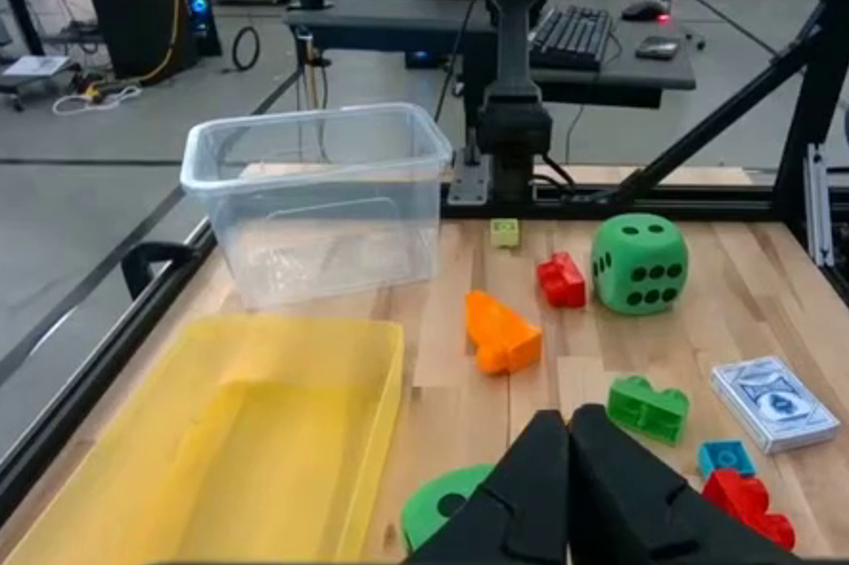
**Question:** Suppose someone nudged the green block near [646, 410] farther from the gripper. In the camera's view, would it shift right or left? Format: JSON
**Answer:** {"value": "right"}

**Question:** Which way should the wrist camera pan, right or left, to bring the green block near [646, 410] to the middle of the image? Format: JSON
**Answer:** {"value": "right"}

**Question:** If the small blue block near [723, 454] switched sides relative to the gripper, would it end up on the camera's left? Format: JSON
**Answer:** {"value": "yes"}

